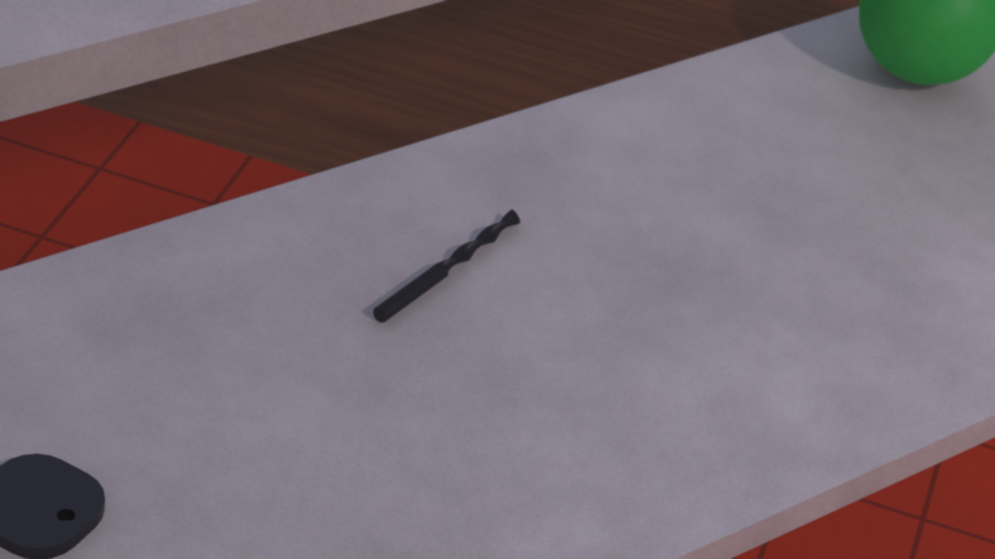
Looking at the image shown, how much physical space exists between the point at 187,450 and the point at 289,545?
0.04 meters

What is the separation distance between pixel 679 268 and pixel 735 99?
84 millimetres

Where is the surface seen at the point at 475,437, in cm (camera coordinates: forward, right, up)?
(53.5, -0.5, -3.7)

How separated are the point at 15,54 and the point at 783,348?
29.4cm

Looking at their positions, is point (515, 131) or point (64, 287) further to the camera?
point (515, 131)

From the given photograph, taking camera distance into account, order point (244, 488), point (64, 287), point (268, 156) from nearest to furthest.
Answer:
point (244, 488), point (64, 287), point (268, 156)

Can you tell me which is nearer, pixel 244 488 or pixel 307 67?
pixel 244 488

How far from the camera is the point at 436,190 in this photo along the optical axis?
608 mm

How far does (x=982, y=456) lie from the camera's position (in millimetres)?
566

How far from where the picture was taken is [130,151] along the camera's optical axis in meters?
0.62

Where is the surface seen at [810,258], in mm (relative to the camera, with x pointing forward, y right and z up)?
(605, 83, 6)

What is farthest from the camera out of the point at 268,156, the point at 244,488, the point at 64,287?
the point at 268,156

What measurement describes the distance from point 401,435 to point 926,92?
22.5cm

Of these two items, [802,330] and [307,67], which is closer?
[802,330]

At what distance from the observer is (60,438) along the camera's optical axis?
518 millimetres

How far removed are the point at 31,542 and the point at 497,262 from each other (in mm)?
153

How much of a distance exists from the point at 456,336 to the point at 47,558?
122 mm

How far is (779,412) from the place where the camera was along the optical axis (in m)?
0.56

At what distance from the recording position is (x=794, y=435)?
1.803 feet

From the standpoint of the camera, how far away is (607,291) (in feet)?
1.92

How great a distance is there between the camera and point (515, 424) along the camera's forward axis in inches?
21.28

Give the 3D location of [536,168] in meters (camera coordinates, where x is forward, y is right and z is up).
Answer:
(0.621, 0.011, 0.030)

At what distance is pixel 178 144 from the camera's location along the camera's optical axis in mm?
625
